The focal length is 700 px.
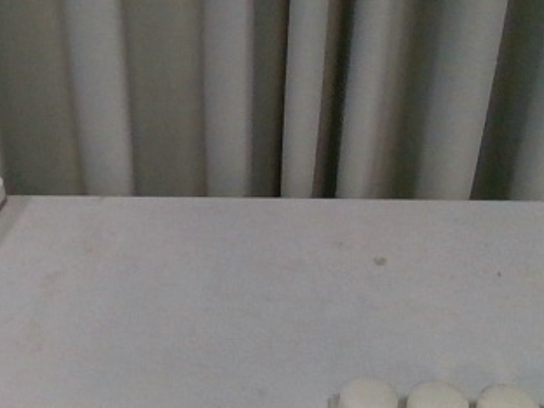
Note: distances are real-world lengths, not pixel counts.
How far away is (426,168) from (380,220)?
0.246 ft

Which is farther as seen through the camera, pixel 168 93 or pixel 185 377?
pixel 168 93

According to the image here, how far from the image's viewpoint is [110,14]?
0.52 metres

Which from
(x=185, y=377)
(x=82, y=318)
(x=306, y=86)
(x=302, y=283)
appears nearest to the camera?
(x=185, y=377)

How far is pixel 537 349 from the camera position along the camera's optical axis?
1.322 ft

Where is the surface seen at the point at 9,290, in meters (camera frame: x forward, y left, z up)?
(0.428, 0.168, -0.055)

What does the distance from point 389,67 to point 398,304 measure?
19.2cm

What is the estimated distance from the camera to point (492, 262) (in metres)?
0.49

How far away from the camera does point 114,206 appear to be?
0.54 meters

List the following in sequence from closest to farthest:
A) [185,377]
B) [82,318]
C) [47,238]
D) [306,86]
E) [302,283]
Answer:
1. [185,377]
2. [82,318]
3. [302,283]
4. [47,238]
5. [306,86]

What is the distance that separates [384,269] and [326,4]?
0.629 ft

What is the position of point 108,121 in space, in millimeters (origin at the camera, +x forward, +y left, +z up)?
(559, 133, 67)

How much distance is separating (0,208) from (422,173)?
342 mm

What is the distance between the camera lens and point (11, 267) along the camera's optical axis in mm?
454

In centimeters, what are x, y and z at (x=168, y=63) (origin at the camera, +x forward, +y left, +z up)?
(56.4, 8.4, 11.3)

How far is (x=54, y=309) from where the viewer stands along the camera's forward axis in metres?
0.41

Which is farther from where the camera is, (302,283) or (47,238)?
(47,238)

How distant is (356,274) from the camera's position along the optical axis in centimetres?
46.5

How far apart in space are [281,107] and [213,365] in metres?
0.26

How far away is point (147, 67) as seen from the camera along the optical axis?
22.16 inches

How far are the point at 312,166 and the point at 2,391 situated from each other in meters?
0.31

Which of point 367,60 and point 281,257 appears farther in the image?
point 367,60

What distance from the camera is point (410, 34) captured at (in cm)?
54.3
